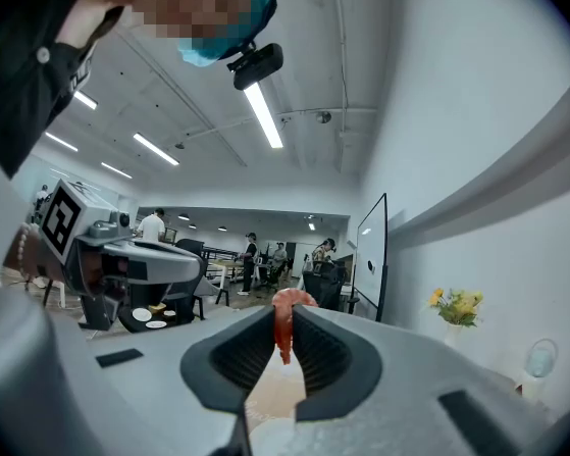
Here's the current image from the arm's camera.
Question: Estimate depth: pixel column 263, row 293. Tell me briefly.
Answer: Pixel column 263, row 293 has a depth from the camera of 14.1 feet.

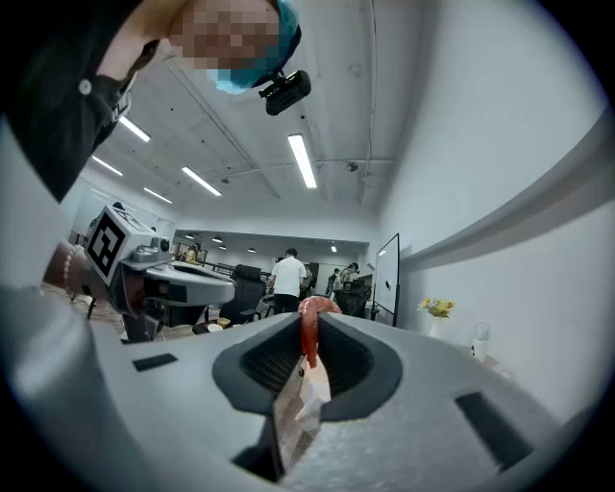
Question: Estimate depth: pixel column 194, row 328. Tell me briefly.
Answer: Pixel column 194, row 328 has a depth from the camera of 3.5 feet.

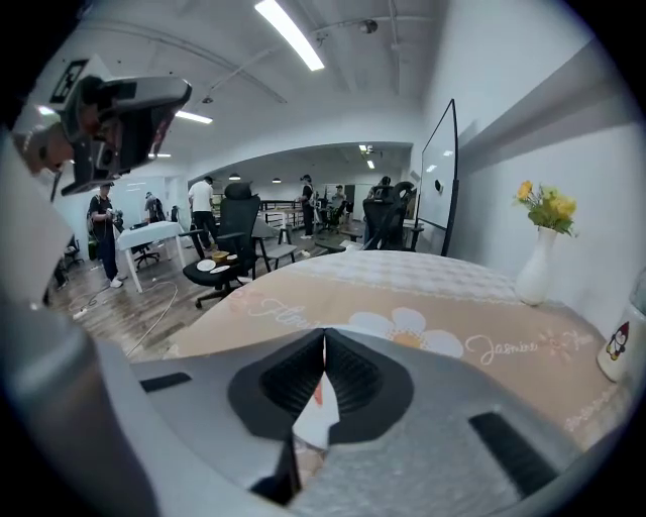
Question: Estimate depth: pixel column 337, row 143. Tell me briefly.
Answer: Pixel column 337, row 143 has a depth from the camera of 8.6 feet.

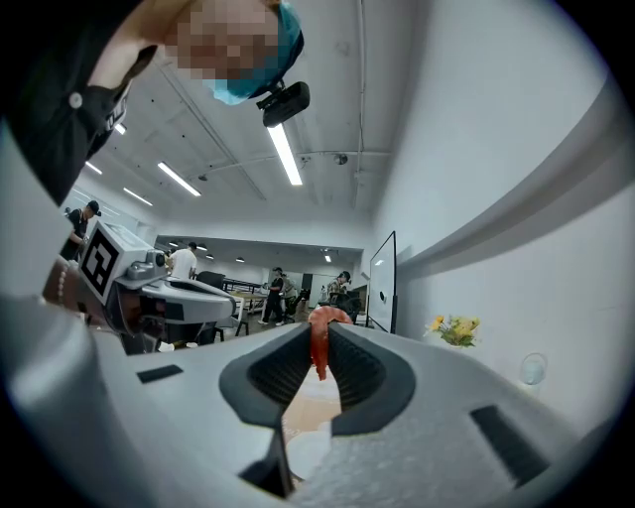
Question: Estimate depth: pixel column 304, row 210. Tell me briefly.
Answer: Pixel column 304, row 210 has a depth from the camera of 12.2 feet.

